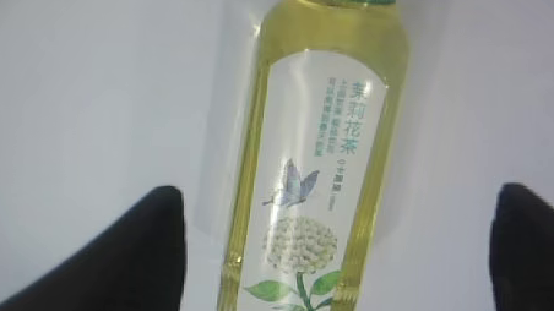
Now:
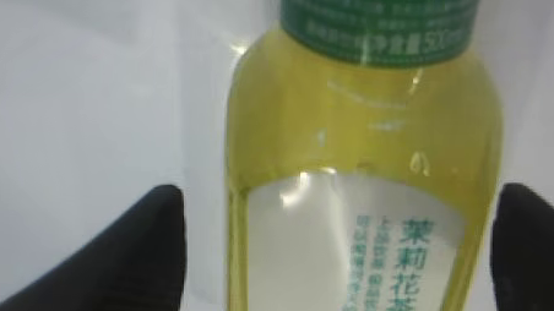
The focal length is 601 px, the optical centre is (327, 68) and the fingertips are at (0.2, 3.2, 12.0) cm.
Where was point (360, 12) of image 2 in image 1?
out of view
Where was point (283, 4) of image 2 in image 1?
out of view
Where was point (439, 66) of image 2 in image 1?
[376, 5]
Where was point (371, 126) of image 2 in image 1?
[339, 27]
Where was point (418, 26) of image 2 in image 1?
out of view
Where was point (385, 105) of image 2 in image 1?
[347, 17]
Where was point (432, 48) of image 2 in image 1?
out of view
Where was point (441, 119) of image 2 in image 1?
[376, 32]
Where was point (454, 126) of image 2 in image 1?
[382, 38]
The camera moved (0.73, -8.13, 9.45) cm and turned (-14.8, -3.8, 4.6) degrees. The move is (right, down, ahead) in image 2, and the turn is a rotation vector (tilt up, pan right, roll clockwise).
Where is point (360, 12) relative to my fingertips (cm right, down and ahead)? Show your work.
Match in image 1: out of view, so can't triangulate
Depth ≈ 10.6 cm
Right of the camera = (x - centre x) × depth / focal length = (360 - 327) × 10.6 / 601 = 0.6 cm
Down from the camera = (y - centre y) × depth / focal length = (12 - 68) × 10.6 / 601 = -1.0 cm
From the fingertips = (right, down, depth) - fingertips = (0.6, -1.0, 10.6) - (0.2, 3.2, 12.0) = (0.4, -4.2, -1.4) cm
Between the fingers? no
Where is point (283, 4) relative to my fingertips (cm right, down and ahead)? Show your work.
Match in image 1: out of view, so can't triangulate
Depth ≈ 11.9 cm
Right of the camera = (x - centre x) × depth / focal length = (283 - 327) × 11.9 / 601 = -0.9 cm
Down from the camera = (y - centre y) × depth / focal length = (4 - 68) × 11.9 / 601 = -1.3 cm
From the fingertips = (right, down, depth) - fingertips = (-0.9, -1.3, 11.9) - (0.2, 3.2, 12.0) = (-1.1, -4.5, -0.1) cm
Between the fingers? no
